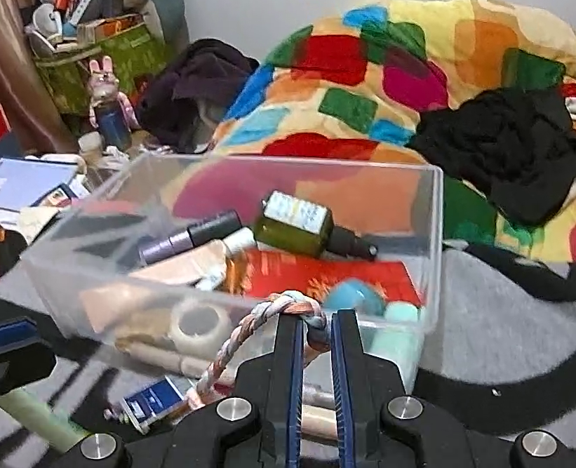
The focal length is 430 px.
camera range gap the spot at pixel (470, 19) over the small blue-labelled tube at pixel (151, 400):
52.4cm
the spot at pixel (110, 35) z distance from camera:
157.1cm
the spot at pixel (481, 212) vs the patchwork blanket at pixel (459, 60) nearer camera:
the spot at pixel (481, 212)
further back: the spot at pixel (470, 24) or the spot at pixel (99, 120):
the spot at pixel (99, 120)
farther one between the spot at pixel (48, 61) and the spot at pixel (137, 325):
the spot at pixel (48, 61)
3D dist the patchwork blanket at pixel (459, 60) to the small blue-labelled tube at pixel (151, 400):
83.0cm
